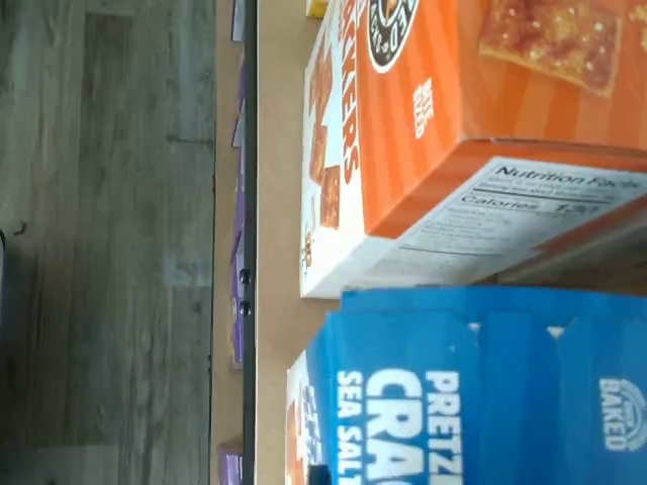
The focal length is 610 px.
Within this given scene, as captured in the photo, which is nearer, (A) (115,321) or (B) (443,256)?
(B) (443,256)

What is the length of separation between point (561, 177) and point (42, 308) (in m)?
0.966

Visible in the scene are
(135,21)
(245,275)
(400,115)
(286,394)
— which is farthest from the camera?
(135,21)

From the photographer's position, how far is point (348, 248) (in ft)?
0.764

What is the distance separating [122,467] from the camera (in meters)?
0.934

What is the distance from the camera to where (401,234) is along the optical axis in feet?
0.676

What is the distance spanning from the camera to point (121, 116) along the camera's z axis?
107.1cm

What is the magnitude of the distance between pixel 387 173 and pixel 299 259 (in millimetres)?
159

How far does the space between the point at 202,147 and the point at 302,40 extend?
0.752 metres

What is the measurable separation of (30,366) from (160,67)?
558mm

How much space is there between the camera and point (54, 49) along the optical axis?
1078 mm

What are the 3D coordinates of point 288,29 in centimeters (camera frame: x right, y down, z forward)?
(-2.6, -13.6, 37.1)

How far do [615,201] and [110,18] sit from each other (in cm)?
113.7

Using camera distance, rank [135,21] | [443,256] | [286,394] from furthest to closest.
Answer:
[135,21], [286,394], [443,256]

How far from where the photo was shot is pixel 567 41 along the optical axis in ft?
0.471

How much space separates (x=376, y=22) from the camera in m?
0.202

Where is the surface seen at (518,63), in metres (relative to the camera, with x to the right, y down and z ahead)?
(0.042, -0.043, 0.140)

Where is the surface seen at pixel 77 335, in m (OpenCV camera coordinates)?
(-0.402, 0.130, 0.967)

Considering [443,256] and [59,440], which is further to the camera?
[59,440]

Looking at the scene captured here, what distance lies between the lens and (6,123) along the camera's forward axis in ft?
3.368

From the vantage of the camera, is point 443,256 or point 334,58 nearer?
point 443,256

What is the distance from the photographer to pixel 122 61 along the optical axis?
109.8cm

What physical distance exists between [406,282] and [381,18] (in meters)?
0.121
